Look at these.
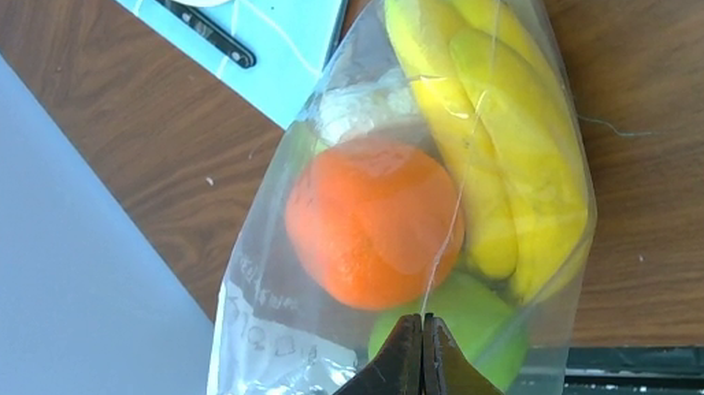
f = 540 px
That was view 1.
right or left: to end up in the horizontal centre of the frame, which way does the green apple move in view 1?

Left

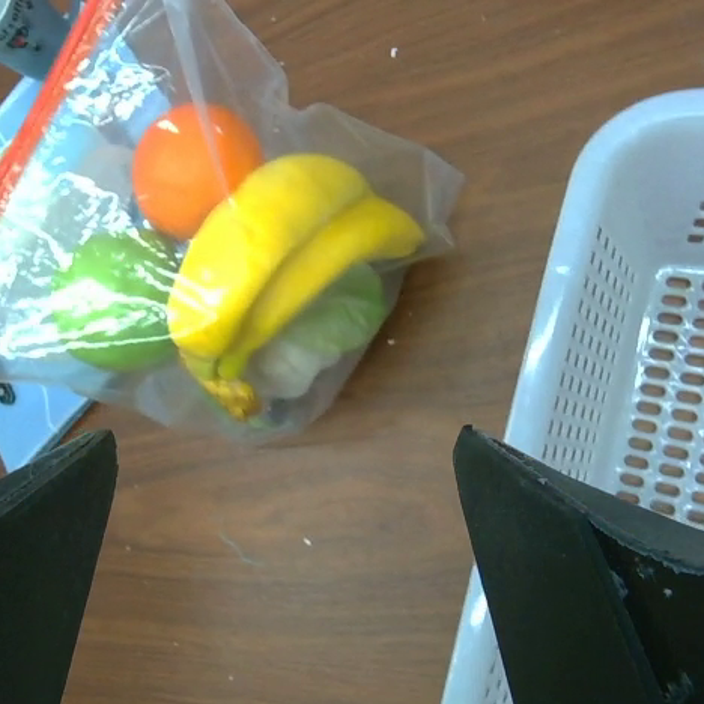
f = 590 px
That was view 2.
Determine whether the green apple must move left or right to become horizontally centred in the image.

Right

